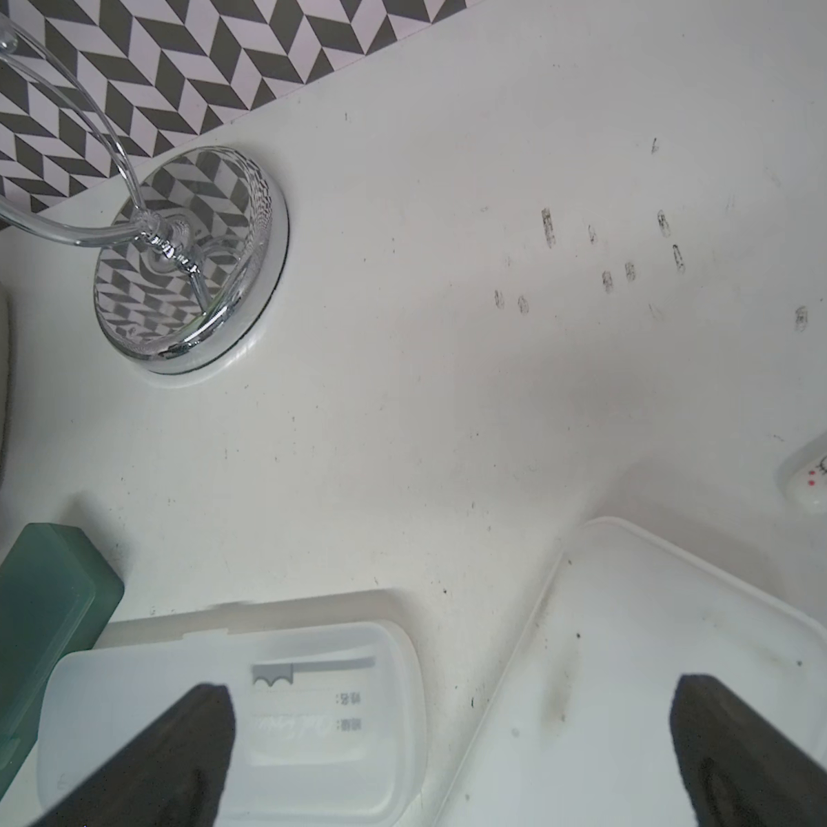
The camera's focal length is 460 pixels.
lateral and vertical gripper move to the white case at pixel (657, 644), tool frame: right: 7.8 centimetres, down: 4.2 centimetres
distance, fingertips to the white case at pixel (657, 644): 10.0 centimetres
